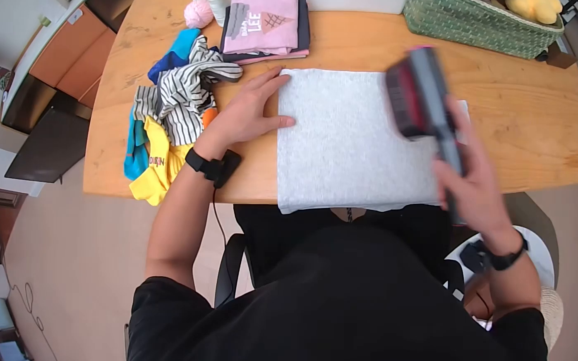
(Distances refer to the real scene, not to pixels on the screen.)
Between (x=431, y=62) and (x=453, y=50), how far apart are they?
28.1cm

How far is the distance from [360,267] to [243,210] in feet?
1.019

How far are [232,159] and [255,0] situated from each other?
0.312 metres

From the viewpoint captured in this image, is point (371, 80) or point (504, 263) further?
point (371, 80)

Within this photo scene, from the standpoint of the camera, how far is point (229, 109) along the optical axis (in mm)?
396

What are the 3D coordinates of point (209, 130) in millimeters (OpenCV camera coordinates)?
(-131, -78, 396)

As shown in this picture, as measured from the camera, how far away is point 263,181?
18.32 inches

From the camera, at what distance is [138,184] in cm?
46.2

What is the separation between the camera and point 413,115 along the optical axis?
0.967 ft

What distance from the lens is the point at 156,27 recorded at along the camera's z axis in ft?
1.779

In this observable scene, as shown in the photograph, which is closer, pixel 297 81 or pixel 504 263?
pixel 504 263

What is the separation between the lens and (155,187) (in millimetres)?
467

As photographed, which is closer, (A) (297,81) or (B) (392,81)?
(B) (392,81)

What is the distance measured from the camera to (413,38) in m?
0.437

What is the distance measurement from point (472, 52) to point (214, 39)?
1.954 feet

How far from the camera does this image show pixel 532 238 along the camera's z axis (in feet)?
2.173

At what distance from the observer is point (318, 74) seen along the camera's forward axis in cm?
46.4

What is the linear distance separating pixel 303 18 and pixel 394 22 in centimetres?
20.6

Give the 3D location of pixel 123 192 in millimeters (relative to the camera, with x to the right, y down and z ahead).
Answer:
(-397, 36, 514)

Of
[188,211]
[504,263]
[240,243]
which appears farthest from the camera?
[240,243]

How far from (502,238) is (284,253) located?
40.6 cm

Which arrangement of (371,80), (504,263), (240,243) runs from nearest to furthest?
1. (504,263)
2. (371,80)
3. (240,243)

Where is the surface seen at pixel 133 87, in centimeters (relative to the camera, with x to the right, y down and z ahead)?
(-40.5, -22.3, 52.8)
